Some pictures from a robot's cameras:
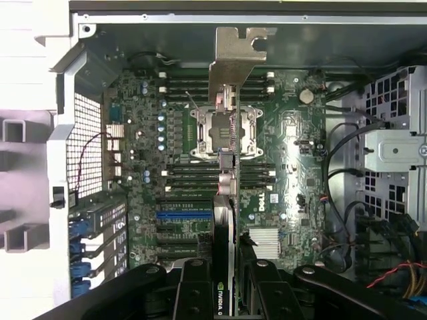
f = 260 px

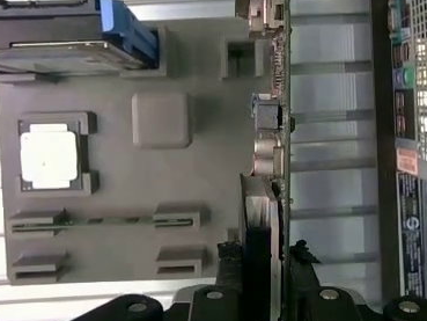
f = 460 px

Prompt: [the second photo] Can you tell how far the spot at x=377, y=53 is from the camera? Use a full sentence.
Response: Relative to the camera, the spot at x=377, y=53 sits at a depth of 34.2 cm.

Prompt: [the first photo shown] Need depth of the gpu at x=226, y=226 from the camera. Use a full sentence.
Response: In camera coordinates, the gpu at x=226, y=226 has a depth of 13.6 cm.

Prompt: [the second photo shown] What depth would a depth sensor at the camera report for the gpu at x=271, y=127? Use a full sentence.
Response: The z-distance from the camera to the gpu at x=271, y=127 is 14.6 cm.

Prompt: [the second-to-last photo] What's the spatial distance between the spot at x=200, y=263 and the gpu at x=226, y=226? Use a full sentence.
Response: The 3D distance between the spot at x=200, y=263 and the gpu at x=226, y=226 comes to 3.2 cm.

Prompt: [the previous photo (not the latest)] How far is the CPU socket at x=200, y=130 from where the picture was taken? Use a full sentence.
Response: In camera coordinates, the CPU socket at x=200, y=130 has a depth of 36.8 cm.

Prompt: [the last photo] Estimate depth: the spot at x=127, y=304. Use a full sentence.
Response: Judging by eye, the spot at x=127, y=304 is 10.5 cm from the camera.

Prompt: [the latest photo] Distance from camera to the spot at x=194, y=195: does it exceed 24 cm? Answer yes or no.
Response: Yes.

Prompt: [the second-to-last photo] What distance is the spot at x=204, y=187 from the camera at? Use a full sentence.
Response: Measured from the camera, the spot at x=204, y=187 is 37.3 cm away.

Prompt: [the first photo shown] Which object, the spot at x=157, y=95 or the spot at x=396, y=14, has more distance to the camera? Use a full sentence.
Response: Out of the spot at x=157, y=95 and the spot at x=396, y=14, the one further from the camera is the spot at x=157, y=95.

